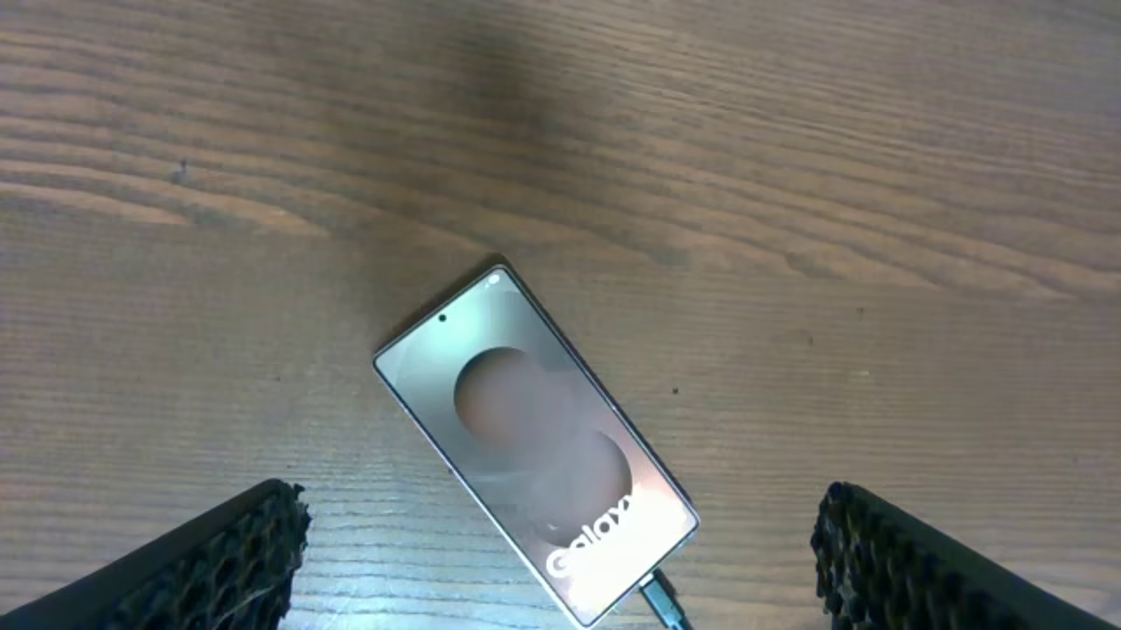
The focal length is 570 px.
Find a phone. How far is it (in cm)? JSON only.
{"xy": [535, 438], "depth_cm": 27.8}
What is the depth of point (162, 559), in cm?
6.8
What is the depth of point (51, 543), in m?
0.232
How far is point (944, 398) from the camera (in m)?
0.334
